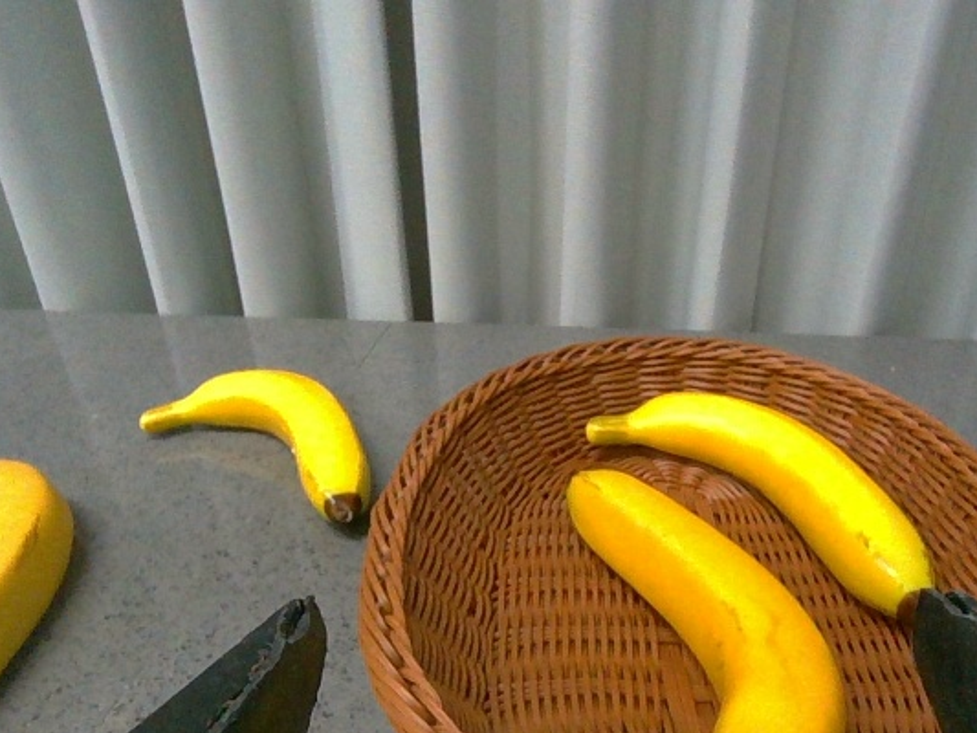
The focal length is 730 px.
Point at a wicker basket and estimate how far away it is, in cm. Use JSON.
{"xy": [539, 691], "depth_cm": 26.6}
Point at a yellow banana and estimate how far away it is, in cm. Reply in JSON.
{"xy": [849, 521], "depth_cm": 30.9}
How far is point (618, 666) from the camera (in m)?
0.279
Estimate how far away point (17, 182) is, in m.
0.600
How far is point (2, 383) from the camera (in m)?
0.529
